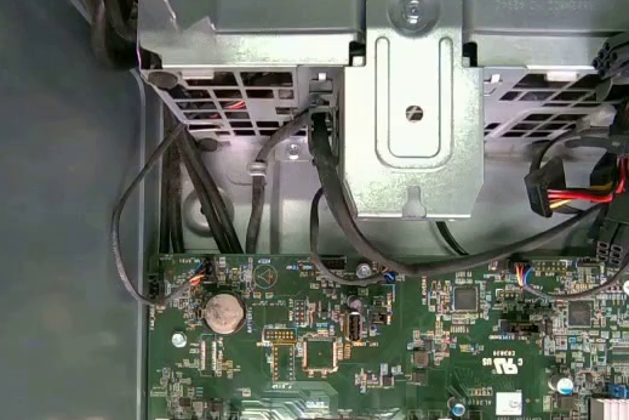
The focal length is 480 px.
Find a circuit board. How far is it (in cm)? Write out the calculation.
Position in the image: (467, 379)
Edges: (148, 383), (591, 407)
Size in pixels = √((591 - 148)² + (407 - 383)²) = 444 px
Actual size ≈ 22.7 cm
Distance = focal length · actual size / size in pixels = 480 · 22.7 / 444 = 24.5 cm
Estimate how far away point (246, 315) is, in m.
0.246
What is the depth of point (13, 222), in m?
0.132
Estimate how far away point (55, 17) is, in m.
0.155
